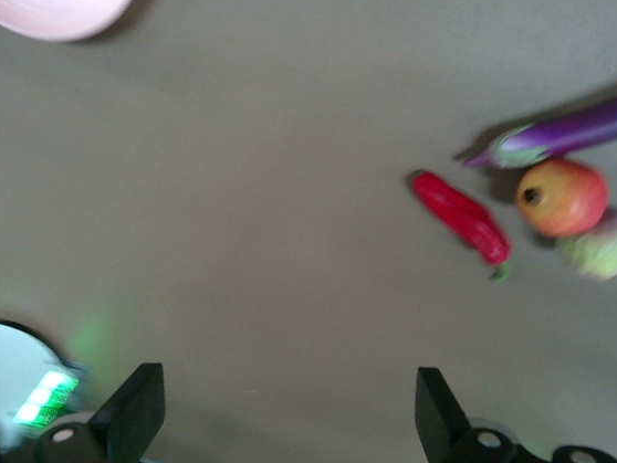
<question>On which side of the pink plate at 56,0 does the gripper appear in the picture, right or left?</question>
<answer>right</answer>
<question>Left or right: which way does the shiny red chili pepper travel to reach the pink plate at 56,0 in this shot?</question>
<answer>left</answer>
<question>Does the pink plate at 56,0 need to move down or up in the image so that it reaches the shiny red chili pepper?</question>
<answer>down</answer>
